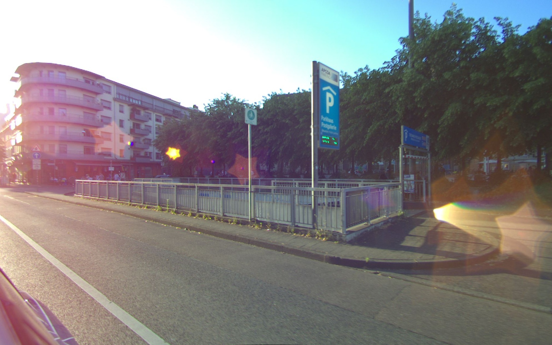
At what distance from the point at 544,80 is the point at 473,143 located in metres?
2.89

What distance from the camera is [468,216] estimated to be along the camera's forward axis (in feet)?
31.9

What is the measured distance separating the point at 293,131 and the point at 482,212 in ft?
41.2

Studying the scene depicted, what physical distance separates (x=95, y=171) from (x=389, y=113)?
166ft

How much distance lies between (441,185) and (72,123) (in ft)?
168

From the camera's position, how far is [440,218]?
938 centimetres

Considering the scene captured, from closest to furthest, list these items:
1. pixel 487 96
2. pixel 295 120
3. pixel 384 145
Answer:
1. pixel 487 96
2. pixel 384 145
3. pixel 295 120

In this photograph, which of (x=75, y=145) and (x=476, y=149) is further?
(x=75, y=145)

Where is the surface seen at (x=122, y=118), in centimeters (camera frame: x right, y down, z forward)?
(-2899, -999, 5565)

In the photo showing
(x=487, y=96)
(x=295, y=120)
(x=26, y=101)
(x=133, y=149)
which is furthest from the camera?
(x=133, y=149)

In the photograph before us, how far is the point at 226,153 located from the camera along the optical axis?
25578 mm

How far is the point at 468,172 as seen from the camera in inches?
529

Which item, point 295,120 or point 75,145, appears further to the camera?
point 75,145

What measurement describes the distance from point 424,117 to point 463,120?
1715 millimetres

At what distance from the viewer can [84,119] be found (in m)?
48.4

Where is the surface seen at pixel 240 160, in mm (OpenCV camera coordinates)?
(-2830, -950, 26049)

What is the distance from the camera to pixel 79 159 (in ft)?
150

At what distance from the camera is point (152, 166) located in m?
63.7

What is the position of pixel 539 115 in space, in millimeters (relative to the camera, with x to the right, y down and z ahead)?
(9857, -1993, 10551)

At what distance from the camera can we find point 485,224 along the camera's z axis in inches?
315

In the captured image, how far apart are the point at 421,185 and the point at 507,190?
3521 mm

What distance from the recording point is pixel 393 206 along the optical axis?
831 centimetres

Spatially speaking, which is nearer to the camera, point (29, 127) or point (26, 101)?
point (26, 101)
